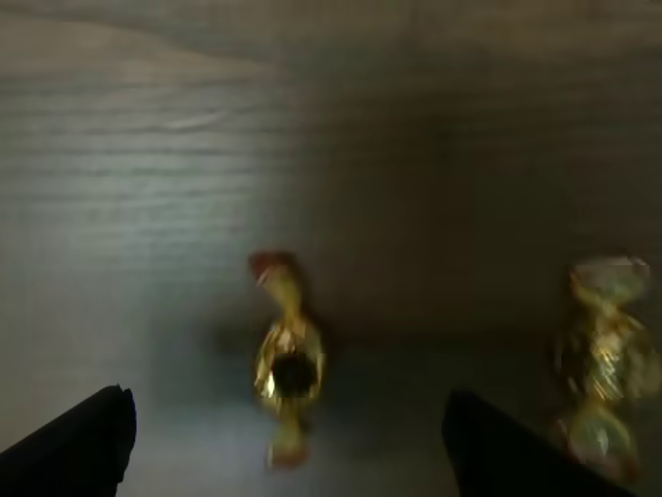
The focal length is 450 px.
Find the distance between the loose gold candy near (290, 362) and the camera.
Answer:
12.1 centimeters
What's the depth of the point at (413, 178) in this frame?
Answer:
12.6 centimeters
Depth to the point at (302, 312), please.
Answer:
12.7 centimeters
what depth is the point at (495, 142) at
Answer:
12.6 centimeters
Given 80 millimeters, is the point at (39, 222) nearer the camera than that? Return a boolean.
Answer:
false
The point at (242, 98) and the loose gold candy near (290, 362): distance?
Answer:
7.2 centimeters
